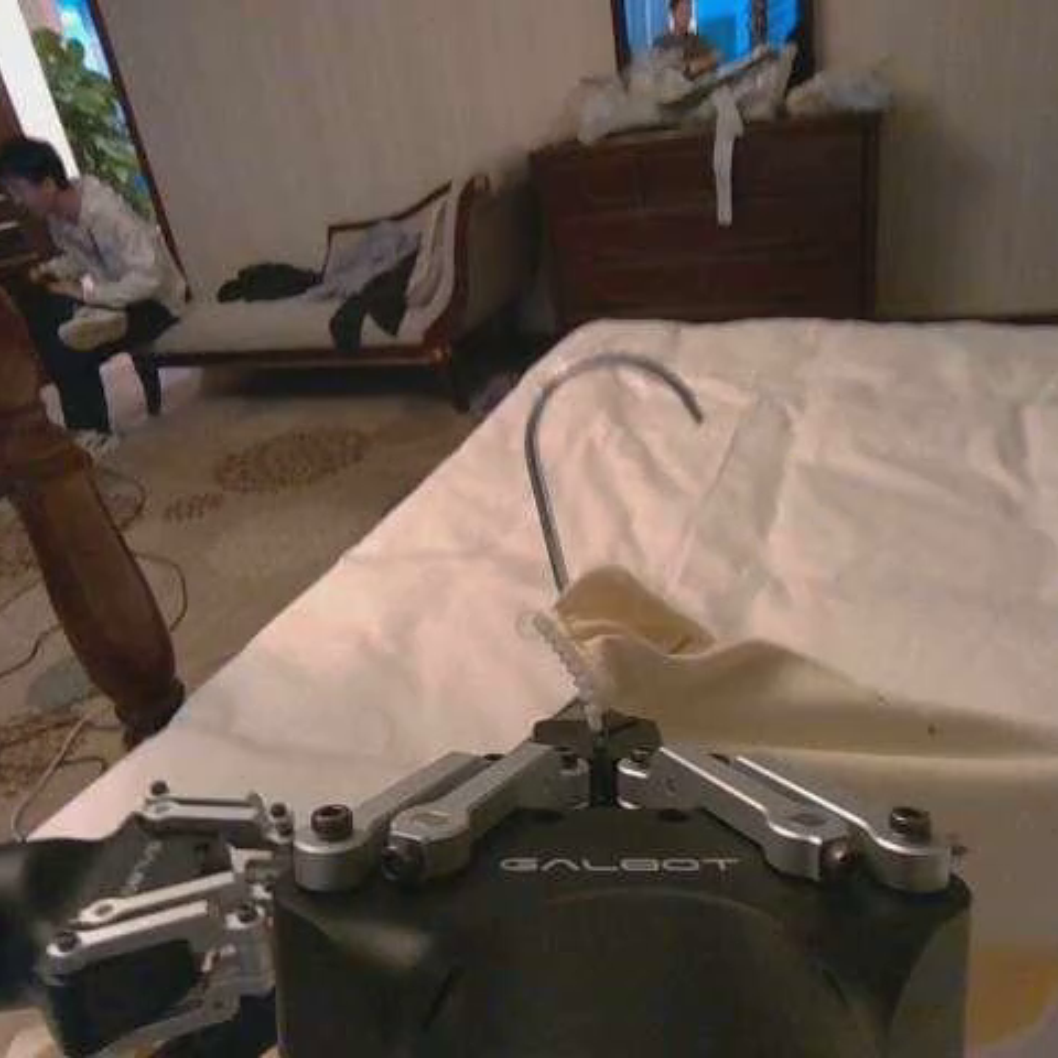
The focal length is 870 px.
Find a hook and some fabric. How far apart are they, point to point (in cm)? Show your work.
Hook: at (598, 362), depth ≈ 157.7 cm
Fabric: at (113, 252), depth ≈ 347.5 cm
Offset across the image ≈ 203.0 cm
Depth offset = 347.5 − 157.7 = 189.8 cm
Total distance = √(offset across the image² + depth offset²) = √(203.0² + 189.8²) = 277.9 cm
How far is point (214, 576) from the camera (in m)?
2.435
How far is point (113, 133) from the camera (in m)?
4.648
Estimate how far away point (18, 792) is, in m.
1.706
